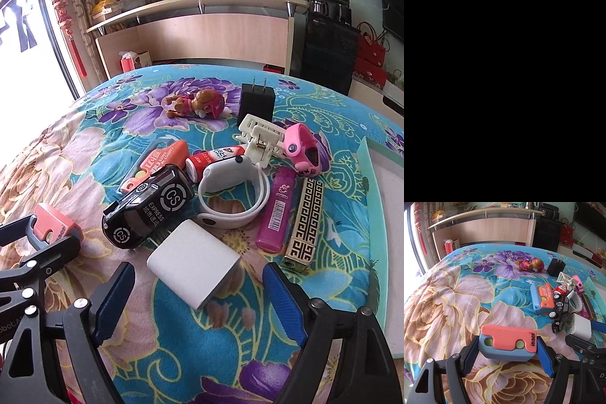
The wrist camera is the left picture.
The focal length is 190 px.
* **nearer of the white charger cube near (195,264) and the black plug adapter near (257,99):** the white charger cube
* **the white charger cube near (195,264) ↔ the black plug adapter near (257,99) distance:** 7 in
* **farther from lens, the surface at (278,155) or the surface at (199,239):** the surface at (278,155)
